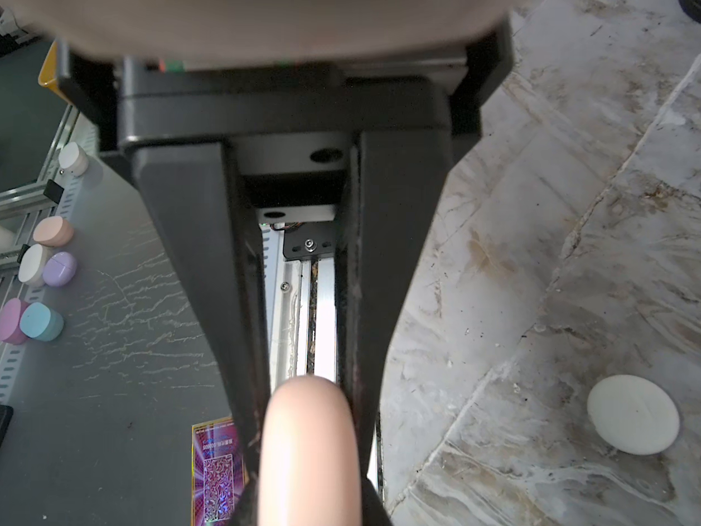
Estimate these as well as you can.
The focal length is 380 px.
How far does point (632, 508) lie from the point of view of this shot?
26.8 cm
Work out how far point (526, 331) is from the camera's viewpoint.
33.2 cm
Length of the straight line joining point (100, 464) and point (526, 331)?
44.0 cm
